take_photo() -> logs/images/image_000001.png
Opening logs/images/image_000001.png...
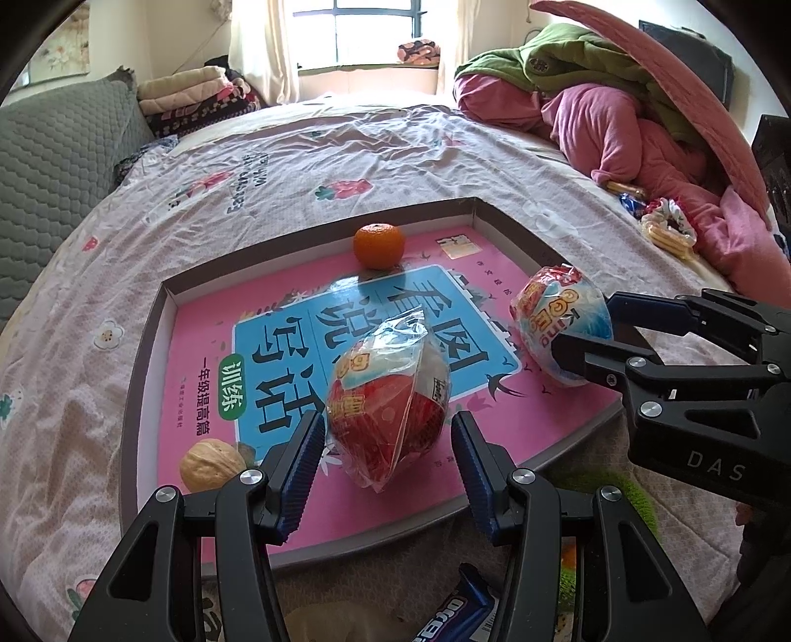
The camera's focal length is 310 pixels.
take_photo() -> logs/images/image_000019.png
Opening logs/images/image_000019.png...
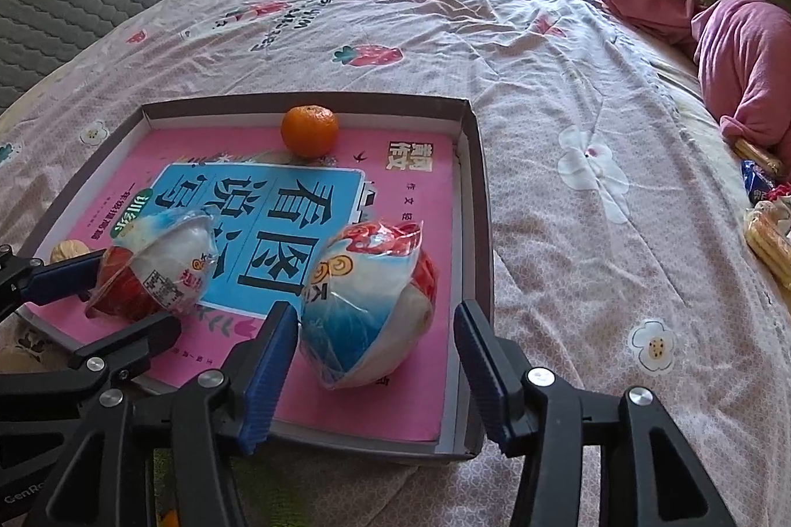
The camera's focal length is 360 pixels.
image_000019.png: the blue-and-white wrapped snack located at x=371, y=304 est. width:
5cm.
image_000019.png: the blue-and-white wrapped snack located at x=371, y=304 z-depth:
11cm.
